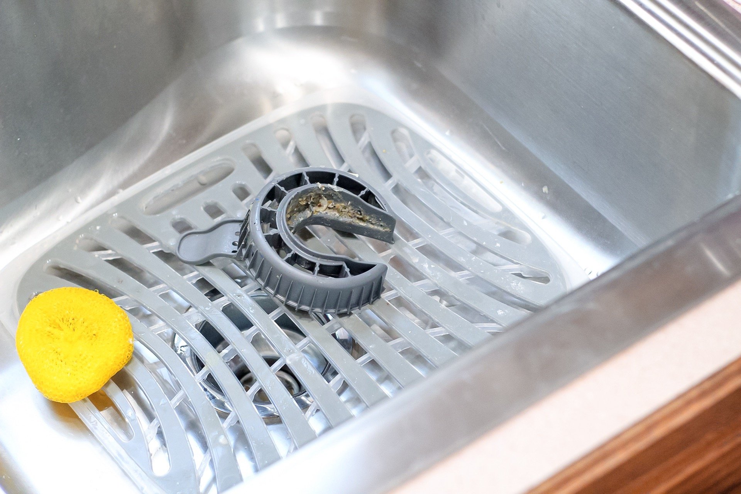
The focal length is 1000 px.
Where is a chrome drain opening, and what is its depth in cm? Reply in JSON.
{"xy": [263, 352], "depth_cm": 70.6}
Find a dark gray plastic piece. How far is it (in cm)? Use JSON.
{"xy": [290, 252], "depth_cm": 67.7}
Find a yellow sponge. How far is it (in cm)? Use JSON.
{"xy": [73, 342], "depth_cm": 64.2}
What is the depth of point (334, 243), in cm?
73.4
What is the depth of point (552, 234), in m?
0.770
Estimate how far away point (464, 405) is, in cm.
48.1
